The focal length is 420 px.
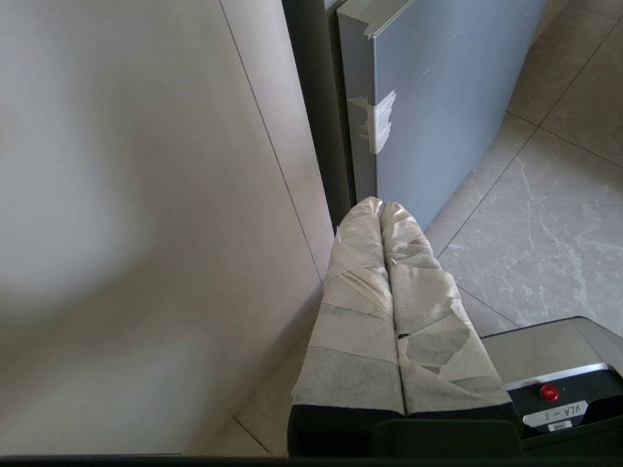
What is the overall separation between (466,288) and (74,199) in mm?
943

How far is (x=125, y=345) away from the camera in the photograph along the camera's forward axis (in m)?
0.533

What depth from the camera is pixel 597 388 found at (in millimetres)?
727

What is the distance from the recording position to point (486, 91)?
0.841 metres

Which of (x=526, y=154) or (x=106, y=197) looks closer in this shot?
(x=106, y=197)

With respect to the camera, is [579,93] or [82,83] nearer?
[82,83]

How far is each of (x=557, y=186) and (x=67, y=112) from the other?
1221 mm

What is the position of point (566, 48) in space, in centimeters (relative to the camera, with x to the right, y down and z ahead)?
(85.4, -62.2, 136.7)

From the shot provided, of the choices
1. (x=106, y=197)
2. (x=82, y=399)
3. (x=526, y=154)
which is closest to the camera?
(x=106, y=197)

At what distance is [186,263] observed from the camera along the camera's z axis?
21.13 inches

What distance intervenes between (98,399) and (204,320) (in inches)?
6.54

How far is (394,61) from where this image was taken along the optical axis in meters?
0.480

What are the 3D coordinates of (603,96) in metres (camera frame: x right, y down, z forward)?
(0.915, -0.433, 1.274)

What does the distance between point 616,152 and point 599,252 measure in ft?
1.106

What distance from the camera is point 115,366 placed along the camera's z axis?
543mm

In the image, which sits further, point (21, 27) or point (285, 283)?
point (285, 283)

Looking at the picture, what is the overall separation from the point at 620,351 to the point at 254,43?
80.9 cm

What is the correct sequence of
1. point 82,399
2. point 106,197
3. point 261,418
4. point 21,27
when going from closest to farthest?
point 21,27
point 106,197
point 82,399
point 261,418

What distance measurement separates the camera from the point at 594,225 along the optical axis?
110.6cm

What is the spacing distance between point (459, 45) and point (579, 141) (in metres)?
0.856

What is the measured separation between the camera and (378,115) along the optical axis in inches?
20.64

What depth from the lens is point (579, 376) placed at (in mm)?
736

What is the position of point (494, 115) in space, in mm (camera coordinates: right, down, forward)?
(449, -292, 1020)
